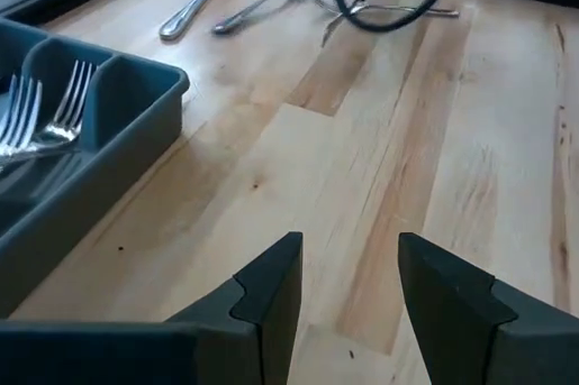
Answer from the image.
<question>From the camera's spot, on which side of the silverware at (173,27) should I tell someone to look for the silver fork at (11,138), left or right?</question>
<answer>left</answer>
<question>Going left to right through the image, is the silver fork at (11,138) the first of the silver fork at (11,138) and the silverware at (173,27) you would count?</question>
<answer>yes</answer>
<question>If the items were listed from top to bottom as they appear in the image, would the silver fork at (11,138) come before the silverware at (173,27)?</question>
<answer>no</answer>
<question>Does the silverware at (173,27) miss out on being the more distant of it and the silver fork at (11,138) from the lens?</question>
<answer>no</answer>
